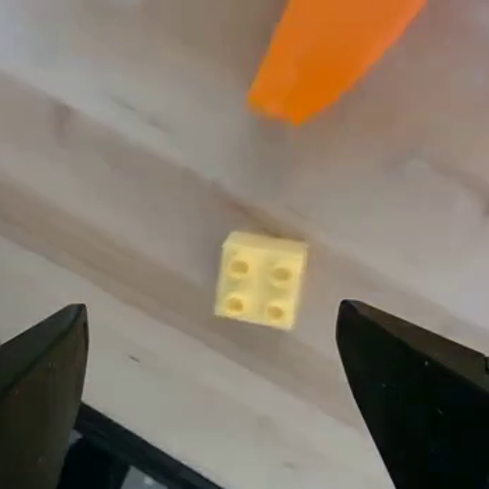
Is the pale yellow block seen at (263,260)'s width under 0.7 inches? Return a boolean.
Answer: false
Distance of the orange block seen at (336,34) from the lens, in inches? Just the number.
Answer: 5.4
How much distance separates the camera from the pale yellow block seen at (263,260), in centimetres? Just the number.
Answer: 17.8
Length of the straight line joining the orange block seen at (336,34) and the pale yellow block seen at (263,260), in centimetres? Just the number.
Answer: 8.1
